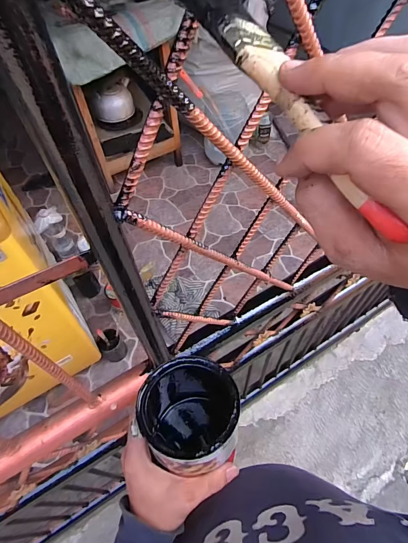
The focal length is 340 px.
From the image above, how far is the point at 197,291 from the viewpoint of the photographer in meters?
1.49

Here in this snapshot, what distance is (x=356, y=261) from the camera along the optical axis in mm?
158

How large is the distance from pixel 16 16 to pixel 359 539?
0.38 m

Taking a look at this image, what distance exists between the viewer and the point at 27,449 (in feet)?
1.62

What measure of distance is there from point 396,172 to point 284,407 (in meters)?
1.35

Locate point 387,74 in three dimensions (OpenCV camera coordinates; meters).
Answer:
(0.067, -0.072, 0.124)

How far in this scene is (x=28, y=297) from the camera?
2.868 feet

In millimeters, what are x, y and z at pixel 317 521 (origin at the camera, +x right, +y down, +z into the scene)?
(94, 207, 282)

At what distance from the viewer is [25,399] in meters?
1.29

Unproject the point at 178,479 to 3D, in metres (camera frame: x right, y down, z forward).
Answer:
(-0.026, 0.209, 0.343)

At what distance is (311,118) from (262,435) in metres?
1.34

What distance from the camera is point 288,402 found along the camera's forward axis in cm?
133.4

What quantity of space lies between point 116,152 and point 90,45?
48.2cm

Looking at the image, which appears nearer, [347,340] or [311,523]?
[311,523]

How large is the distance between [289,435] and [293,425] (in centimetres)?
4.0

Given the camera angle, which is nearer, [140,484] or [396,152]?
[396,152]

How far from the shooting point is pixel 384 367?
143.1cm

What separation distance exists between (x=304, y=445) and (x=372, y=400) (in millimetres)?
344

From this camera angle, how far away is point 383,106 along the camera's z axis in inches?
5.16

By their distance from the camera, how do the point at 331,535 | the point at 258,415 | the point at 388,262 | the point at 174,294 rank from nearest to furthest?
the point at 388,262 < the point at 331,535 < the point at 258,415 < the point at 174,294

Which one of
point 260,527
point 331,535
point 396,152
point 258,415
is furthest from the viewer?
point 258,415

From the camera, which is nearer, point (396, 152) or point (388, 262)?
point (396, 152)

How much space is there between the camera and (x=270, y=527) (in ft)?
0.97
